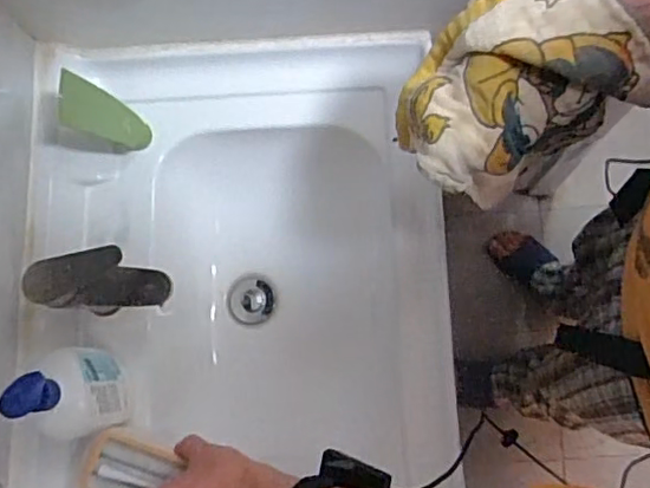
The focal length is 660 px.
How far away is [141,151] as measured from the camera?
2.754ft

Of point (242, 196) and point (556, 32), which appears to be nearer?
point (556, 32)

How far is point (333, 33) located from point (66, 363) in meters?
0.474

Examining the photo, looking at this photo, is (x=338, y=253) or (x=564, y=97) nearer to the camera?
(x=564, y=97)

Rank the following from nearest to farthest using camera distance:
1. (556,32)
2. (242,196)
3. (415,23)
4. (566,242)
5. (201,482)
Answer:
(556,32)
(201,482)
(415,23)
(242,196)
(566,242)

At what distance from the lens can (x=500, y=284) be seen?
1501 mm

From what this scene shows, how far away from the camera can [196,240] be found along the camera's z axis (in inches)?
34.66

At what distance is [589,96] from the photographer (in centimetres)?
50.5

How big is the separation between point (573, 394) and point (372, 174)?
0.386m

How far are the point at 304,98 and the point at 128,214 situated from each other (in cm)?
26.6

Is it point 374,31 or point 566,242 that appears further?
point 566,242

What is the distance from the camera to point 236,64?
0.821m

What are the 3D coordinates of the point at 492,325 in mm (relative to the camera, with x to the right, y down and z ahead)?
(381, 185, 1480)

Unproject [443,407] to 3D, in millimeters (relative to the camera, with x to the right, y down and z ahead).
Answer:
(142, 193, 782)

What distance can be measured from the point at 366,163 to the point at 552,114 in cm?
33.7

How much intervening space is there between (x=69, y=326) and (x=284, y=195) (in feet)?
0.977

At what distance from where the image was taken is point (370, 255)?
0.873m

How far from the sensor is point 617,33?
47.8cm

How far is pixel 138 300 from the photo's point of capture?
2.256 ft

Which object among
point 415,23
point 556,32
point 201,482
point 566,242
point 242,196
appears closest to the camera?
point 556,32

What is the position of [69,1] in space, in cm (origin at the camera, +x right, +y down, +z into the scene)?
(-27.8, -26.5, 73.4)

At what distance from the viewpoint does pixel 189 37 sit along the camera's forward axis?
0.800 metres

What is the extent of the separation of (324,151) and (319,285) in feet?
0.615
